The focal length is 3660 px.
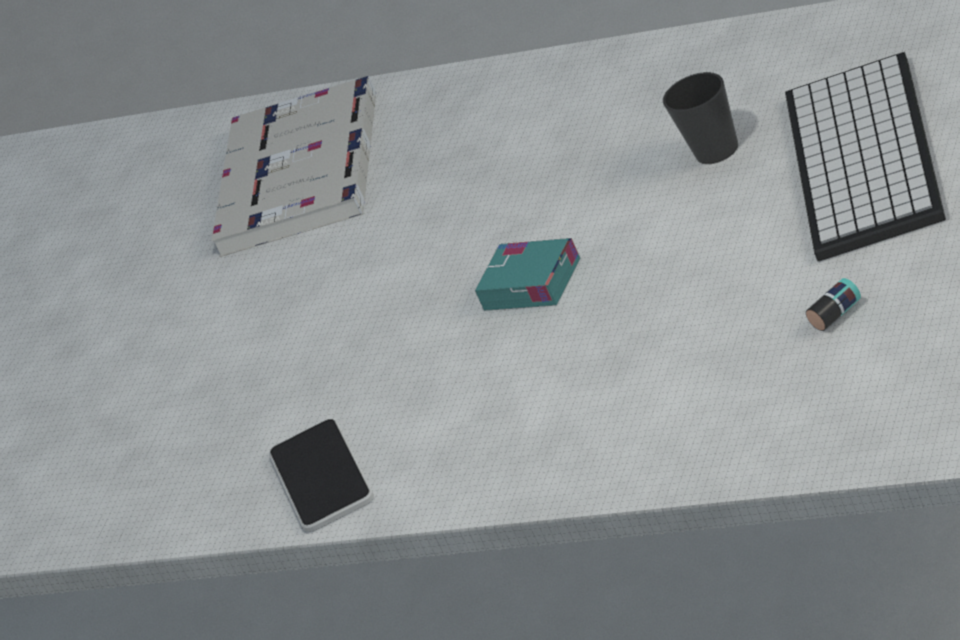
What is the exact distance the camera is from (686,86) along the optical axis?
3746 mm

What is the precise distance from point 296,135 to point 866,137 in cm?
71.6

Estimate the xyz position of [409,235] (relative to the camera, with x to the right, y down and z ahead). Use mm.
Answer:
(-74, -89, 3848)

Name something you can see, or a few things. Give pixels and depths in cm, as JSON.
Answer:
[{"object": "battery", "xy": [833, 304], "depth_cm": 343.5}, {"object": "keyboard", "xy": [863, 157], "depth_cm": 362.4}]

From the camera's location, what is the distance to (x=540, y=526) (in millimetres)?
3377

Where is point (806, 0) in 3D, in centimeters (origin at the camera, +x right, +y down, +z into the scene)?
(47.0, -46.0, 527.0)

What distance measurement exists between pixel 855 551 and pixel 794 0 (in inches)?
49.47

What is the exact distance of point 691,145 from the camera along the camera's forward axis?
147.00 inches

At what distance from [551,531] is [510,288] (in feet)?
1.165

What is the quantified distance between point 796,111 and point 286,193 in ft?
1.916

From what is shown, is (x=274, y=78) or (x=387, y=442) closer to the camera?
(x=387, y=442)

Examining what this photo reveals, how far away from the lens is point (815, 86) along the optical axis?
375.3 centimetres

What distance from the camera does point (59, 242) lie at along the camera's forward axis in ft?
13.477

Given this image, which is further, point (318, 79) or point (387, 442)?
point (318, 79)

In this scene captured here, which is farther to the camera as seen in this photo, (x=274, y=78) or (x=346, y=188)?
(x=274, y=78)

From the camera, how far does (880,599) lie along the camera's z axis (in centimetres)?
417.7

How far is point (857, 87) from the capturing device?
12.215ft

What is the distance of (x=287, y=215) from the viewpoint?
392.5 centimetres
